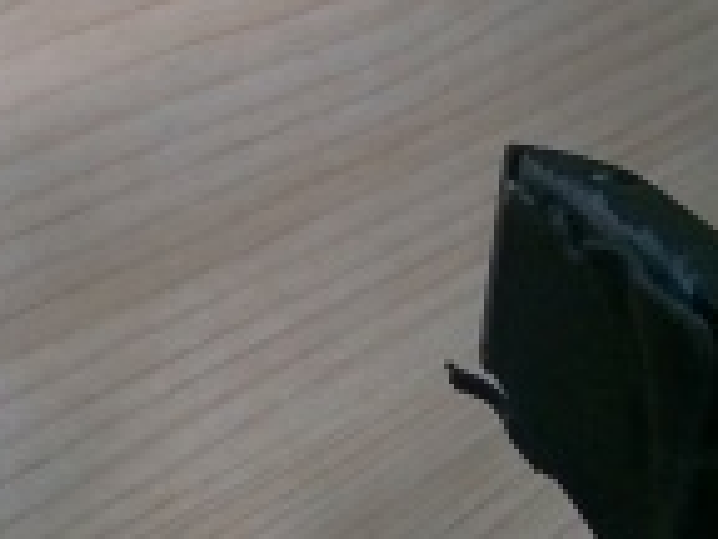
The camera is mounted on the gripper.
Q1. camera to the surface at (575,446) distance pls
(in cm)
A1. 9.8 cm.

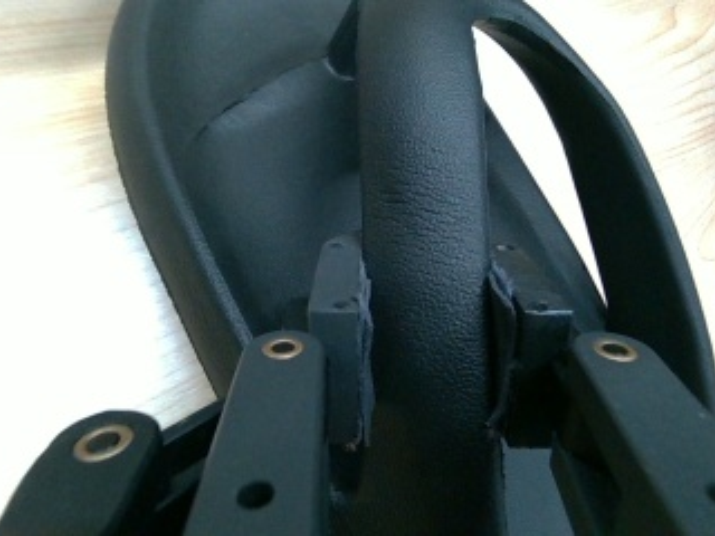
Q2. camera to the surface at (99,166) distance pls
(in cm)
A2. 15.6 cm.

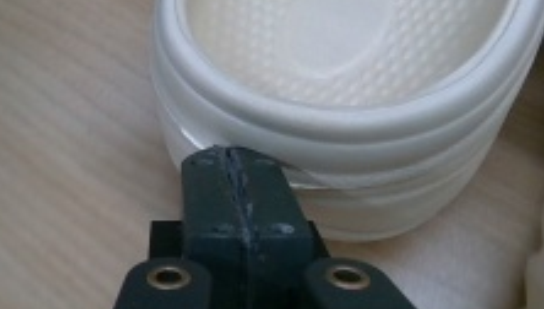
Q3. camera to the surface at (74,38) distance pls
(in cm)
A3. 19.2 cm.

